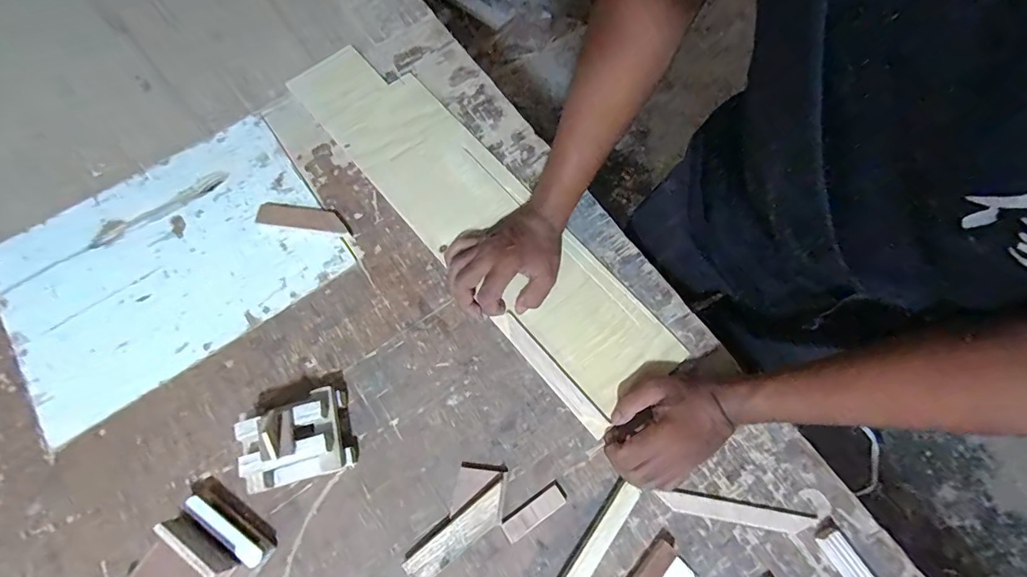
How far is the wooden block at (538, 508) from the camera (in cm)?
47.3
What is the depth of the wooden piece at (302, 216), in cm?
57.9
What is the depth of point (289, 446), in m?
0.44
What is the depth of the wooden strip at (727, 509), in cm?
47.5
